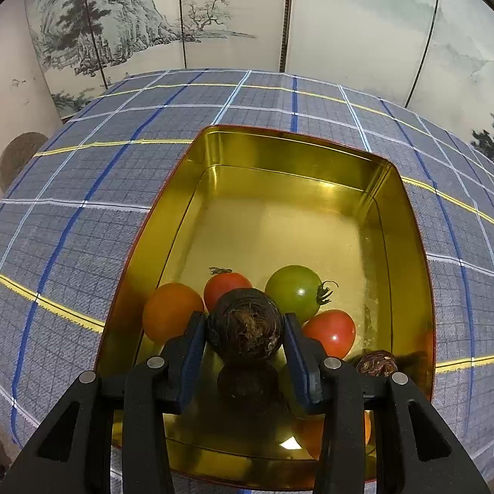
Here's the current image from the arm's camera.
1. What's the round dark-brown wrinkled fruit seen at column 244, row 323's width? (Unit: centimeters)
Width-wise, the round dark-brown wrinkled fruit seen at column 244, row 323 comes in at 3.5 centimeters.
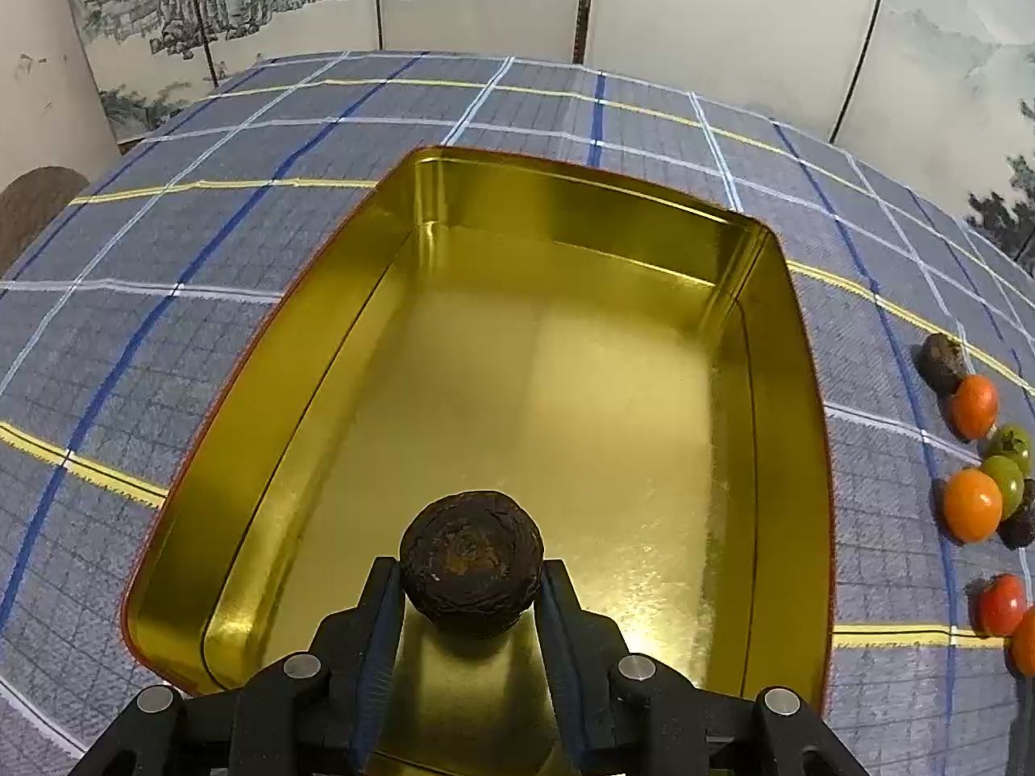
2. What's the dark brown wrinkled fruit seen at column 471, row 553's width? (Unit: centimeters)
Width-wise, the dark brown wrinkled fruit seen at column 471, row 553 comes in at 3.3 centimeters.
